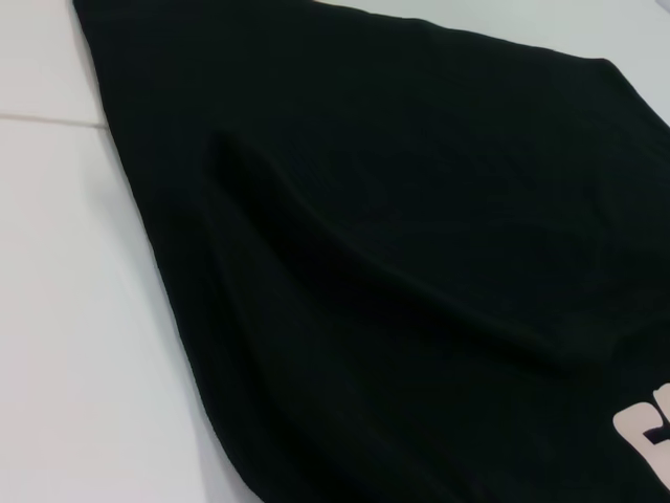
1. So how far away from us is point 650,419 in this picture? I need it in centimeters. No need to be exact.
~30 cm.
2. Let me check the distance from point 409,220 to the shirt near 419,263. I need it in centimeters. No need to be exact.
~3 cm.
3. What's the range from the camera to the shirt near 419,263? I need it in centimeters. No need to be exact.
~32 cm.
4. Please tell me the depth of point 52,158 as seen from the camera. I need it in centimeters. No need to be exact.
~27 cm.
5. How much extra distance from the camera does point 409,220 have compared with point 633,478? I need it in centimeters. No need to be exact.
~7 cm.
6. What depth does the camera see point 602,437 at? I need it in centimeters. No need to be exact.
~28 cm.
